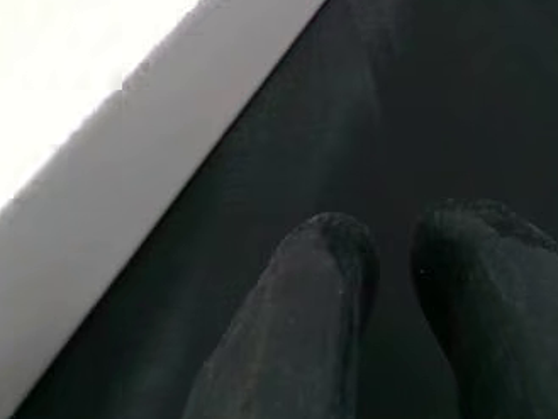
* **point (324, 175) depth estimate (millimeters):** 150
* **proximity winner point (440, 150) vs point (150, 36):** point (150, 36)
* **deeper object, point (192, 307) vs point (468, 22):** point (468, 22)
